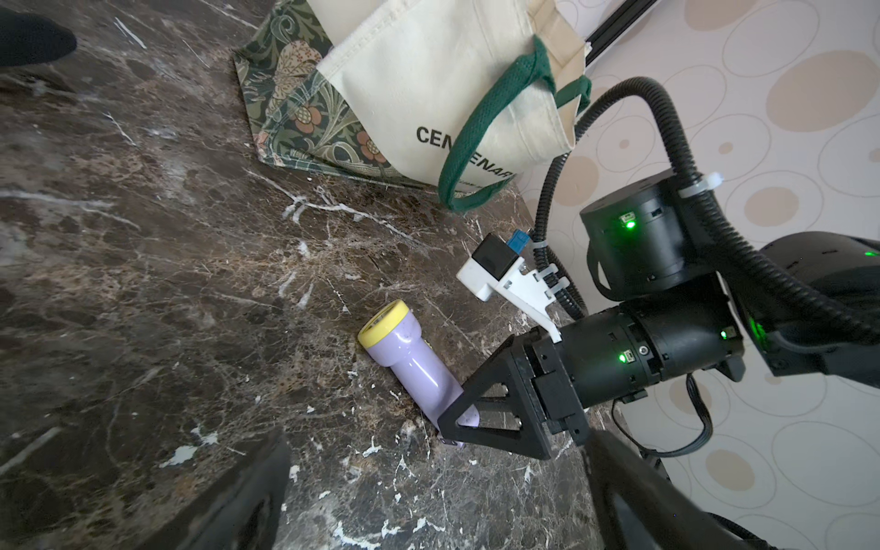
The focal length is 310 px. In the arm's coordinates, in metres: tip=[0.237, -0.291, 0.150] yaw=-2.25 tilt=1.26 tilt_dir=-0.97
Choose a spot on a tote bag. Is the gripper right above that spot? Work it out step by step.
Tote bag: pixel (429, 72)
Where the gripper would land: (270, 491)
Error right in the picture ≈ -0.016 m (measured in the arm's xy plane; from this camera angle, the point appears right of the landing spot)
Error up in the picture ≈ 0.228 m
Picture right, in the arm's axes = (cos(yaw), sin(yaw)) = (cos(-2.25), sin(-2.25)) = (-0.628, -0.778)
Picture up, in the arm's axes = (-sin(yaw), cos(yaw)) = (0.778, -0.628)
Move = error right × picture right + error up × picture up = -0.016 × (-0.628, -0.778) + 0.228 × (0.778, -0.628) = (0.187, -0.131) m
Target = tip + move = (0.237, -0.291) + (0.187, -0.131) = (0.424, -0.422) m
Length of the move = √(0.187² + (-0.131)²) = 0.228 m
Lined up (within 0.02 m)? 0.228 ≥ 0.02, so no
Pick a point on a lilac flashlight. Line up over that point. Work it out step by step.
Lilac flashlight: pixel (409, 363)
Where the gripper would land: (270, 491)
Error right in the picture ≈ 0.066 m
Error up in the picture ≈ 0.079 m
Picture right, in the arm's axes = (cos(yaw), sin(yaw)) = (cos(-2.25), sin(-2.25)) = (-0.628, -0.778)
Picture up, in the arm's axes = (-sin(yaw), cos(yaw)) = (0.778, -0.628)
Move = error right × picture right + error up × picture up = 0.066 × (-0.628, -0.778) + 0.079 × (0.778, -0.628) = (0.020, -0.101) m
Target = tip + move = (0.237, -0.291) + (0.020, -0.101) = (0.257, -0.392) m
Length of the move = √(0.020² + (-0.101)²) = 0.103 m
Lined up before the move (within 0.02 m)? 0.103 ≥ 0.02, so no
